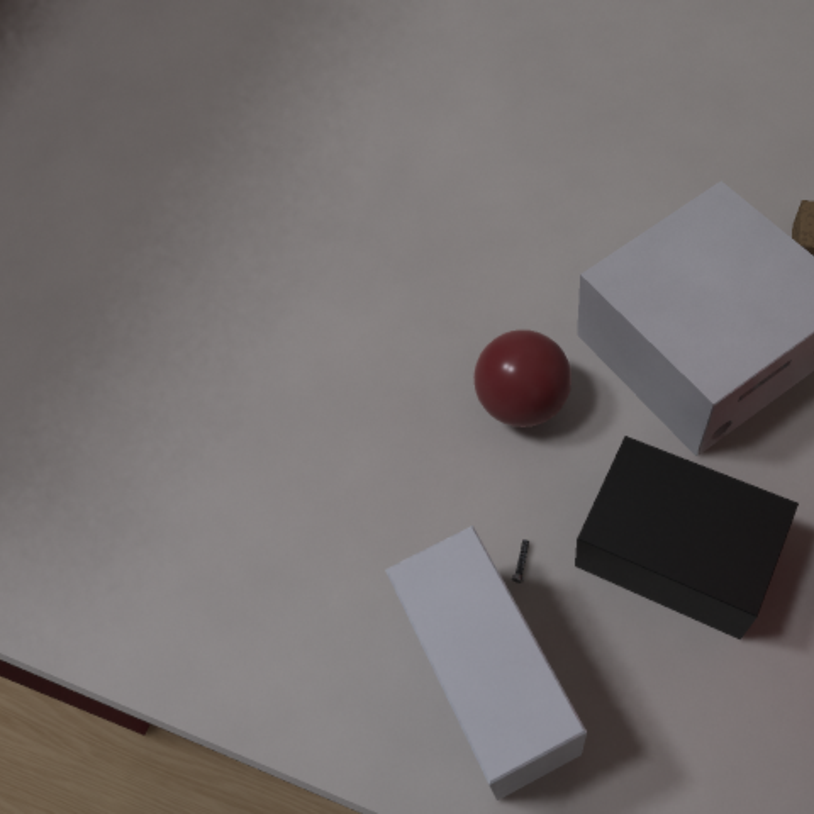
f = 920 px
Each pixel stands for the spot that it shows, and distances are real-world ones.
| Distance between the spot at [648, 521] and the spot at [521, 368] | 8cm |
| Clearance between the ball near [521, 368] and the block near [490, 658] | 6cm |
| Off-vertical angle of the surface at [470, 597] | 90° |
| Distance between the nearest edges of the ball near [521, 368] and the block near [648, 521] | 3cm |
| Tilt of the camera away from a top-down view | 29° |
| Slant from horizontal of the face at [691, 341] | 0° |
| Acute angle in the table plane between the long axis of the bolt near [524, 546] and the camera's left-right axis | 75° |
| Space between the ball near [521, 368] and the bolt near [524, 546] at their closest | 5cm |
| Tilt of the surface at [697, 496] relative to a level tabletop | 0° |
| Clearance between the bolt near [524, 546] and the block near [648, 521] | 2cm |
